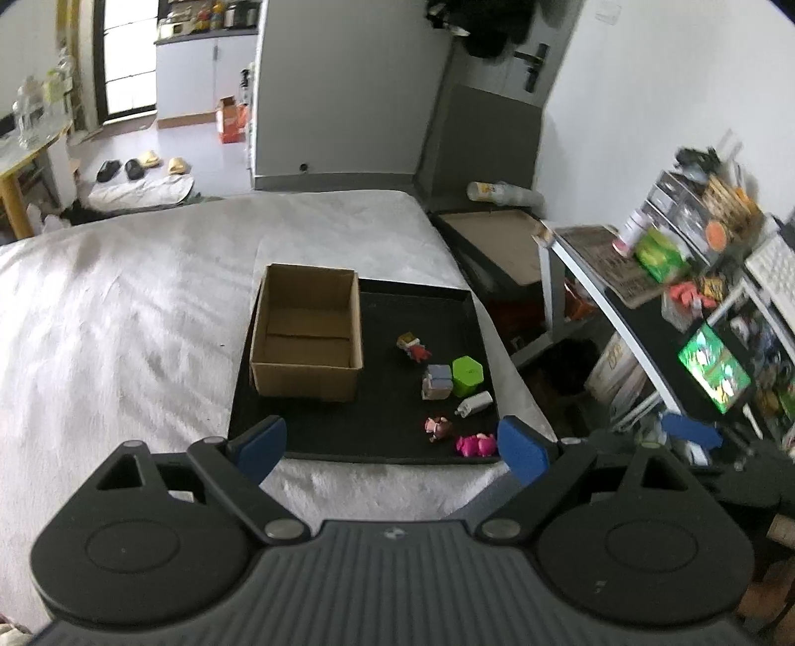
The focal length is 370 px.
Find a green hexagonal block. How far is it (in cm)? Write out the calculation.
Pixel: (467, 370)
Edges: (466, 355), (469, 395)
Apparent size = sqrt((469 - 466)^2 + (395 - 355)^2) = 40 px
Actual size: about 6.4 cm
Distance from the camera = focal length * actual size / apparent size = 370 * 6.4 / 40 = 59.2 cm
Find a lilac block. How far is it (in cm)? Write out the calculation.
Pixel: (437, 382)
Edges: (437, 364), (437, 400)
Apparent size = 400 - 364 = 36 px
Actual size: about 5.6 cm
Distance from the camera = focal length * actual size / apparent size = 370 * 5.6 / 36 = 57.6 cm
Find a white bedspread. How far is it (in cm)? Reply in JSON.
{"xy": [124, 308], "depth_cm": 57.0}
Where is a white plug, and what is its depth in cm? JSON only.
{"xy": [474, 403], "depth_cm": 55.1}
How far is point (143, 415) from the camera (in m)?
0.447
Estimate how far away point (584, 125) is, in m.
0.897
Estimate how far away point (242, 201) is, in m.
0.853
